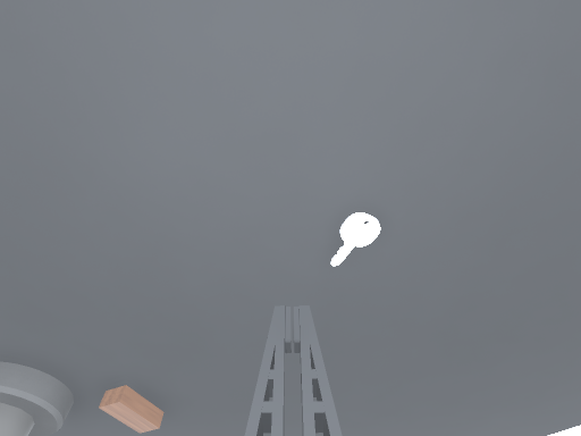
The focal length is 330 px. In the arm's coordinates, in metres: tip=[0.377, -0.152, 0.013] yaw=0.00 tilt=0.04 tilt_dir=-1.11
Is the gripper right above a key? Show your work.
Key: pixel (356, 234)
Going straight down, the gripper lands at: (288, 215)
Gap right in the image ≈ 0.039 m
Gap up in the image ≈ -0.012 m
Image right, in the arm's axes = (cos(yaw), sin(yaw)) = (cos(0.00), sin(0.00)) = (1.000, 0.000)
Image up, in the arm's axes = (-sin(yaw), cos(yaw)) = (0.000, 1.000)
Move = gap right * image right + gap up * image up = 0.039 * (1.000, 0.000) + (-0.012) * (0.000, 1.000) = (0.039, -0.012) m
New position = tip + move = (0.377, -0.152) + (0.039, -0.012) = (0.416, -0.164) m
Length of the move = sqrt(0.039^2 + (-0.012)^2) = 0.041 m
Lined up (within 0.02 m)? 0.041 >= 0.02, so no
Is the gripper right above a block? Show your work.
Block: pixel (132, 409)
Going straight down, the gripper lands at: (288, 215)
Gap right in the image ≈ -0.131 m
Gap up in the image ≈ -0.182 m
Image right, in the arm's axes = (cos(yaw), sin(yaw)) = (cos(0.00), sin(0.00)) = (1.000, 0.000)
Image up, in the arm's axes = (-sin(yaw), cos(yaw)) = (0.000, 1.000)
Move = gap right * image right + gap up * image up = -0.131 * (1.000, 0.000) + (-0.182) * (0.000, 1.000) = (-0.131, -0.182) m
New position = tip + move = (0.377, -0.152) + (-0.131, -0.182) = (0.246, -0.334) m
Length of the move = sqrt((-0.131)^2 + (-0.182)^2) = 0.224 m
Lined up (within 0.02 m)? 0.224 >= 0.02, so no
